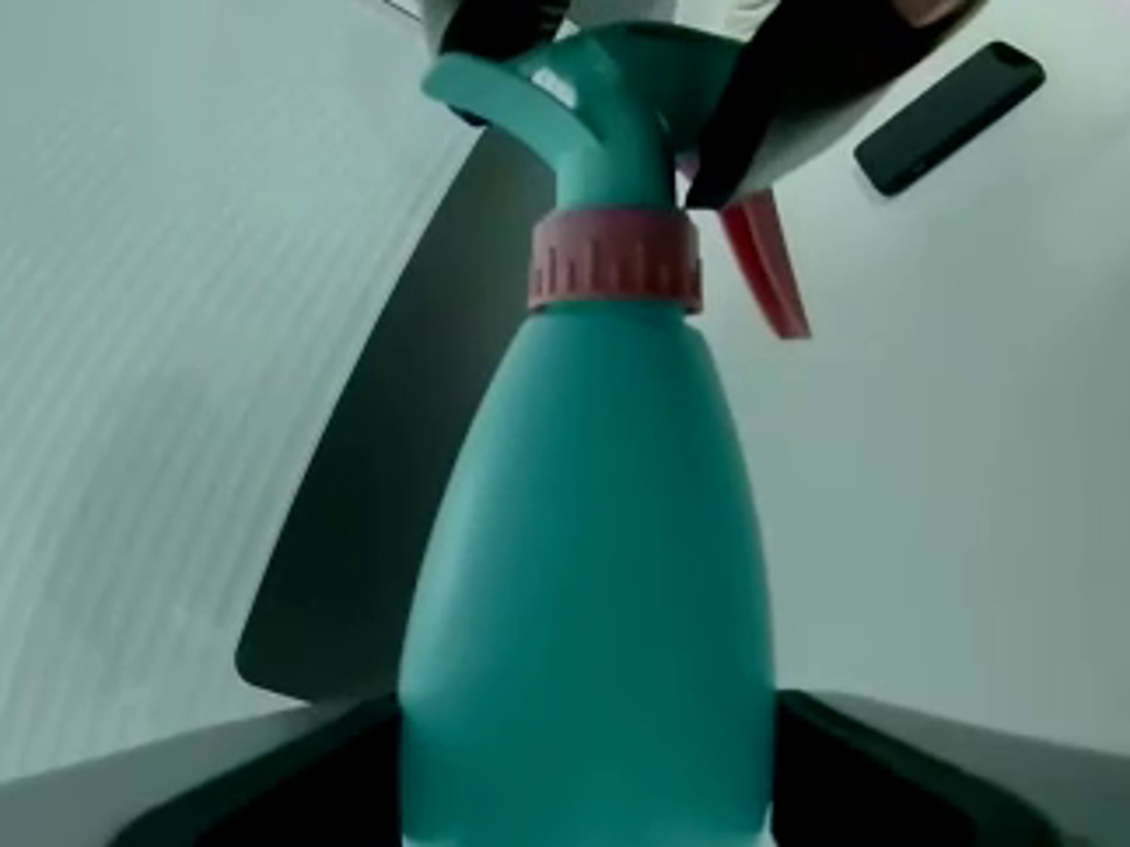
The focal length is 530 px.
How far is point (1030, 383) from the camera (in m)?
0.215
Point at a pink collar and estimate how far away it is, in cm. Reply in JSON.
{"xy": [613, 264], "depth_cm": 6.6}
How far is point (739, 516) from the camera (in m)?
0.072
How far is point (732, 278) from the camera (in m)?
0.473
